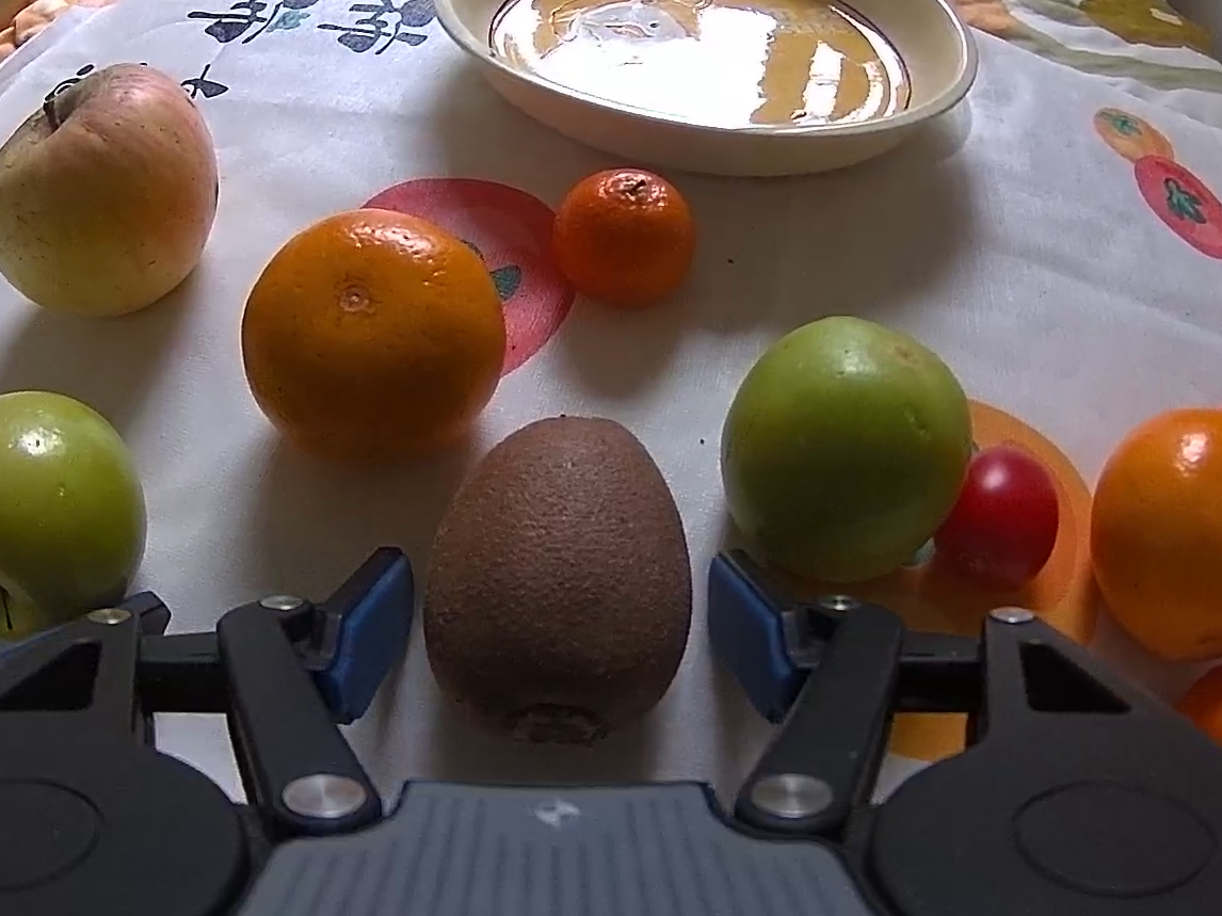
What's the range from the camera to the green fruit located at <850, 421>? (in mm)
I'd say 143mm.
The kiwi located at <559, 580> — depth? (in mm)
About 116mm from the camera.
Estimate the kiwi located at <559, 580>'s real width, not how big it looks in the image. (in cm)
I'd put it at 4.2cm.
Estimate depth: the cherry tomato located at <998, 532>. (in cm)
It's roughly 14.9cm from the lens.
